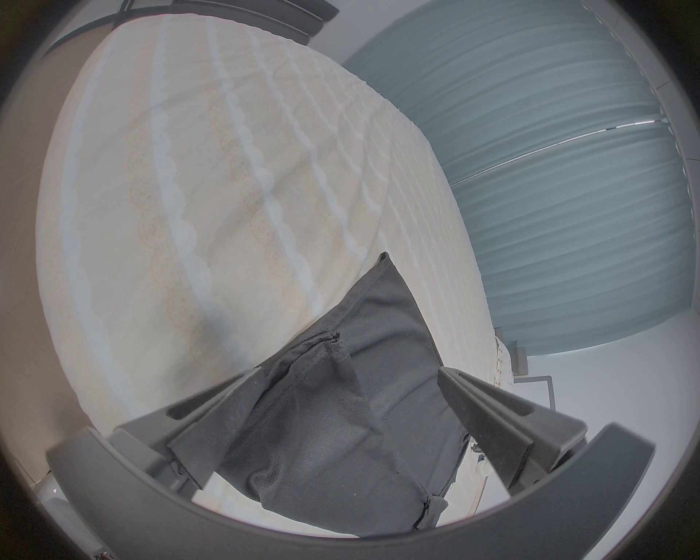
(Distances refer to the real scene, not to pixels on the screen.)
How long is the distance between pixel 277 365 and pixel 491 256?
1.68 m

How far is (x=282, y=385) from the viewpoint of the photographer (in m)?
0.12

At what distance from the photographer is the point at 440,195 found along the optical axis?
699 mm

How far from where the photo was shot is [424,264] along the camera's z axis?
0.36 meters

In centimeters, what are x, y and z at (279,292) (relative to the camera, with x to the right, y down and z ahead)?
(-5.4, 1.0, 14.4)

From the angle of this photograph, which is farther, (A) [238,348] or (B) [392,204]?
(B) [392,204]

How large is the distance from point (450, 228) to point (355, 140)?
0.53 meters

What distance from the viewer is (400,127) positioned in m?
0.57

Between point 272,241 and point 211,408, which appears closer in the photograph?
point 211,408

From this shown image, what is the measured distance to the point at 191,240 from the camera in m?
0.10

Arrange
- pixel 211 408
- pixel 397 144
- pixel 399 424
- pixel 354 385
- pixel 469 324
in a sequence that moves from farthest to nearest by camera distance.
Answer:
pixel 469 324 → pixel 397 144 → pixel 399 424 → pixel 354 385 → pixel 211 408

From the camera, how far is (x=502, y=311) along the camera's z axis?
53.72 inches

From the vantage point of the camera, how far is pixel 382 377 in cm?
19.4

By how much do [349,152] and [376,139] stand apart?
0.523ft

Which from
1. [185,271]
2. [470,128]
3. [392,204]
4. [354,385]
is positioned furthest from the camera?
[470,128]

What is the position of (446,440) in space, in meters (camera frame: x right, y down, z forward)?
(0.212, 0.349, 0.305)

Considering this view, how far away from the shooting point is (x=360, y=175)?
0.26 metres

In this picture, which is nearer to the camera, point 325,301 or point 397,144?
point 325,301

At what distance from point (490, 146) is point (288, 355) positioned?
170.0 cm

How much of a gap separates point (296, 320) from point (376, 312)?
0.309 ft

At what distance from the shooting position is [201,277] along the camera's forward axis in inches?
4.10

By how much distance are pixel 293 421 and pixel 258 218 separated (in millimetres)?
157

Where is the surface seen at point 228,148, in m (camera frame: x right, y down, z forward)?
(-0.104, -0.114, 0.127)
